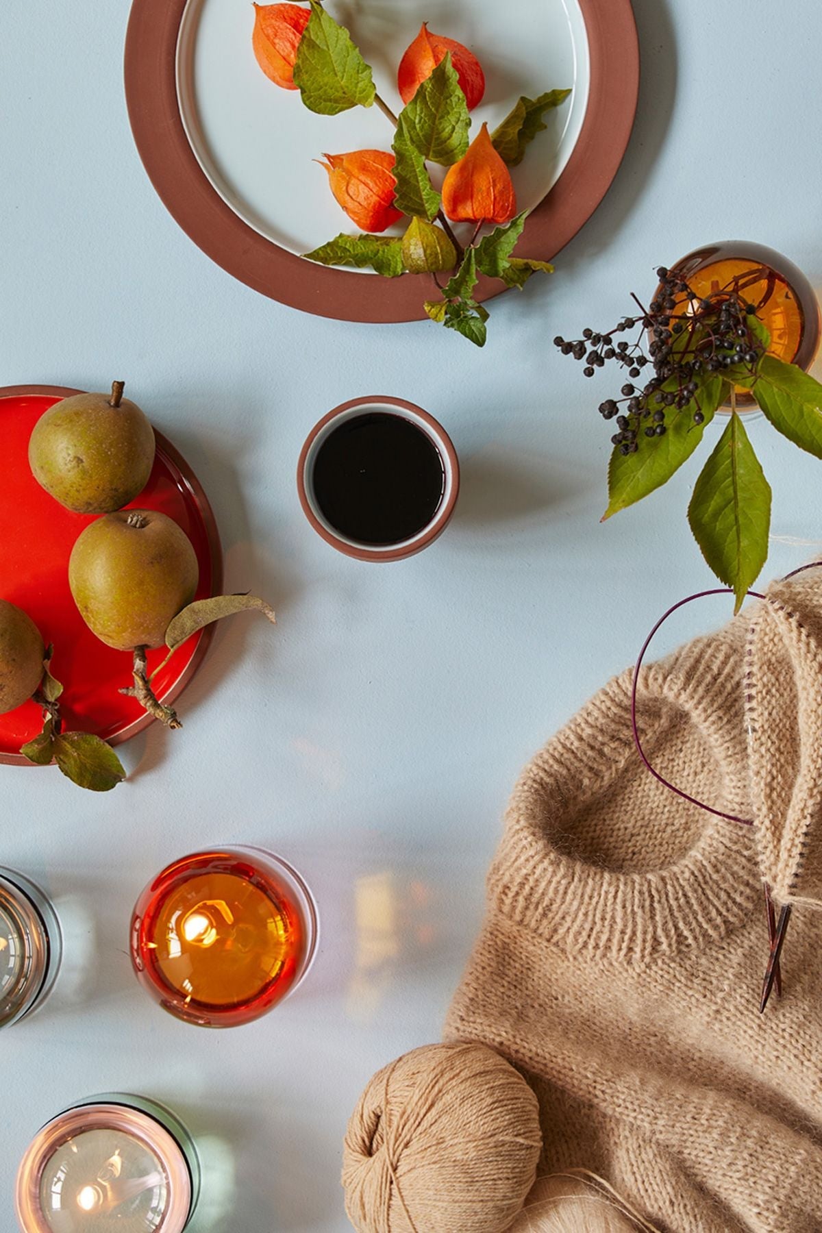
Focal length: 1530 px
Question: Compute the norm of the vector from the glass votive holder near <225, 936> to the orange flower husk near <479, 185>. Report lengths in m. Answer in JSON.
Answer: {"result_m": 0.40}

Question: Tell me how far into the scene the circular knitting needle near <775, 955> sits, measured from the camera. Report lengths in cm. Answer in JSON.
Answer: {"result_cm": 77}

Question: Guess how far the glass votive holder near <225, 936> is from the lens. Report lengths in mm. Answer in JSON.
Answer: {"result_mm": 804}

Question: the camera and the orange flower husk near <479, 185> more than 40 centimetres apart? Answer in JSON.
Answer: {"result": true}

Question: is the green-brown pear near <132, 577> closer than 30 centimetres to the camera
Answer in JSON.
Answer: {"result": false}

